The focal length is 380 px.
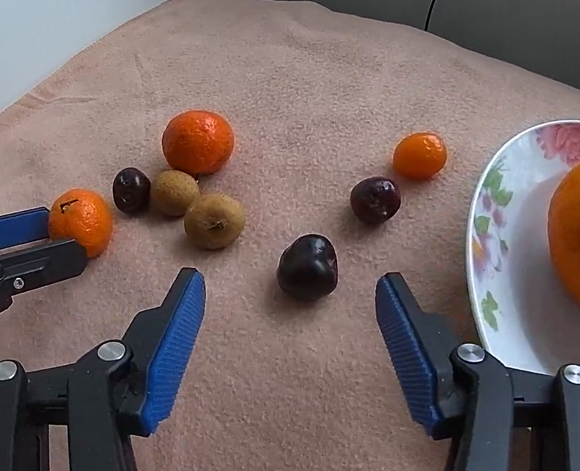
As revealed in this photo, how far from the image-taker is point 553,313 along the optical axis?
0.133 m

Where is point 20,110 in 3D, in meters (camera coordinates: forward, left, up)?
(0.275, 0.254, 0.107)

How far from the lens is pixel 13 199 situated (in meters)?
0.217

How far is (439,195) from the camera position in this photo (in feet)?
0.598

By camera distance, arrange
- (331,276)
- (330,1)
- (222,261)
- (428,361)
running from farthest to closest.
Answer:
(330,1) > (222,261) > (331,276) > (428,361)

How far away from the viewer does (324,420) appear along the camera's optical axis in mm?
132

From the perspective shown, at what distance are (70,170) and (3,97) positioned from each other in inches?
5.98

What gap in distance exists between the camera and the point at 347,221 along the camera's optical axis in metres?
0.182

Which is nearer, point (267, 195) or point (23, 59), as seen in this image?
point (267, 195)

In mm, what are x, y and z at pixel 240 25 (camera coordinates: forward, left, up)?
(305, 46, 190)

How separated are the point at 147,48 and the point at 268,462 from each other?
0.340 m

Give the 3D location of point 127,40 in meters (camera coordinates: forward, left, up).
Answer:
(0.321, 0.166, 0.192)

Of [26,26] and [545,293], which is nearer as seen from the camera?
[545,293]

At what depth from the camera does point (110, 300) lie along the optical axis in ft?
0.558

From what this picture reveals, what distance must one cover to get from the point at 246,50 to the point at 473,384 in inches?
11.26

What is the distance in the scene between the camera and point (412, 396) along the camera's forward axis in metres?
0.081

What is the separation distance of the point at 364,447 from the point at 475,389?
0.075m

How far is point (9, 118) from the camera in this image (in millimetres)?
270

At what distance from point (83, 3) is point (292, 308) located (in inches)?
13.85

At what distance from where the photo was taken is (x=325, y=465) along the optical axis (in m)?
0.121

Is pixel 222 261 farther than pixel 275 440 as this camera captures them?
Yes

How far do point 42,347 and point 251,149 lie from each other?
0.162 meters

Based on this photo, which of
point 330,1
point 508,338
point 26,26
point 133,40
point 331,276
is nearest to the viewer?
point 508,338
